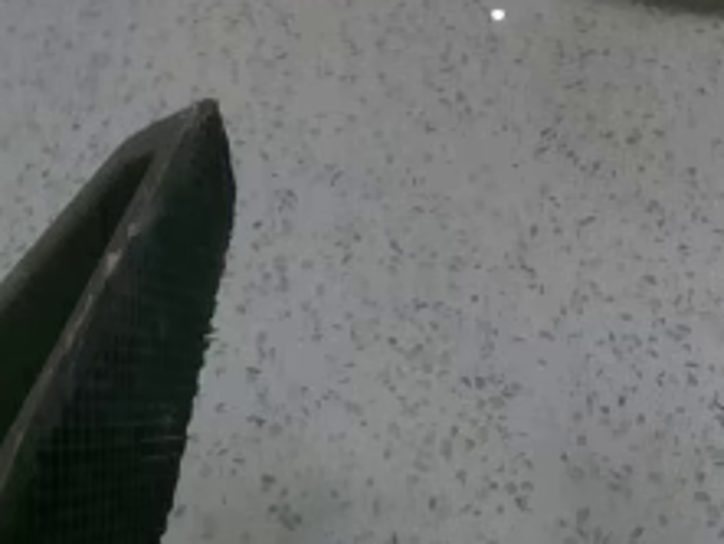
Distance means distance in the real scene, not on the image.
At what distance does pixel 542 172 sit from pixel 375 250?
62mm

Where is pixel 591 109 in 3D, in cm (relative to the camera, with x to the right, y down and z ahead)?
(8.0, -5.6, 36.0)

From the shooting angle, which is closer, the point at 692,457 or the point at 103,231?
the point at 103,231

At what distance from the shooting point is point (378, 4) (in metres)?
0.415

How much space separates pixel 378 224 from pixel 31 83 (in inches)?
6.20

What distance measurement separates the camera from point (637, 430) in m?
0.281

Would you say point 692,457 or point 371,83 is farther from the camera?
point 371,83

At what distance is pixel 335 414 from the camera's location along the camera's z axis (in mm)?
302

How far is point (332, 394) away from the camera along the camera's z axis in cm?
30.6

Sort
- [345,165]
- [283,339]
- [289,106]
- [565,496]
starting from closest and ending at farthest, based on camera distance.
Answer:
[565,496]
[283,339]
[345,165]
[289,106]

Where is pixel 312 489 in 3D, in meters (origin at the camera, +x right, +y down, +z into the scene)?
(-0.011, 0.056, 0.289)

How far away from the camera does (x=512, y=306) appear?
31.4cm

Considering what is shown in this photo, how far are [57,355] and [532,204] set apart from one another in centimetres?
26.4

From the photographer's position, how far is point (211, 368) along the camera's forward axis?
0.319m

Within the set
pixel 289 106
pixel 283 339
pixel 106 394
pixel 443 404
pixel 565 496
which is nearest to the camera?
pixel 106 394

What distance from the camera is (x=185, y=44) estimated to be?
16.42 inches

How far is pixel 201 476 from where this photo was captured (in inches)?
11.71

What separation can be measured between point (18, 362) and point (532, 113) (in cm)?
29.5

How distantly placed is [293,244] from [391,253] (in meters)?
0.032

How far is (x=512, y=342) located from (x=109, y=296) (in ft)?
0.737

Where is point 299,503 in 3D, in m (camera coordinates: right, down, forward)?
(-0.015, 0.059, 0.288)

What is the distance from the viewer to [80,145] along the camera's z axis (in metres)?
0.390

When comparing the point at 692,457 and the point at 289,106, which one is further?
the point at 289,106
